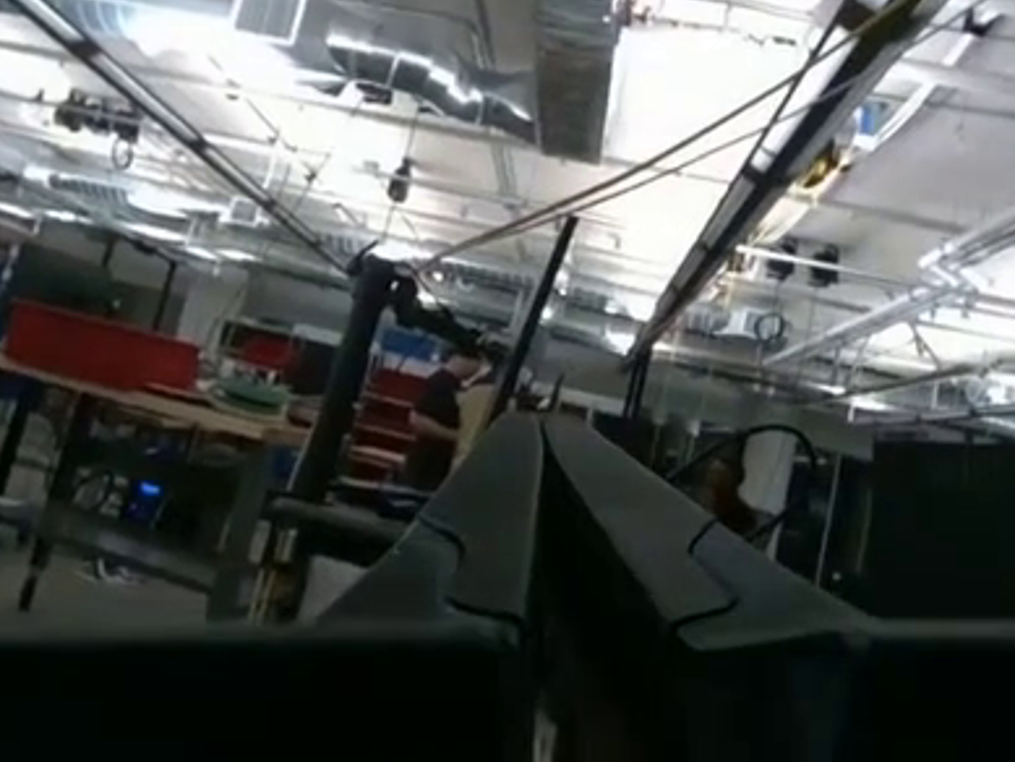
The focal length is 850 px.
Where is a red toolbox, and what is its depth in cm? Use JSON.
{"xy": [76, 345], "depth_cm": 288.8}
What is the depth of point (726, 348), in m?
4.943
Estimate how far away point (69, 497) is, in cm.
353.0
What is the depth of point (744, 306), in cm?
493.4
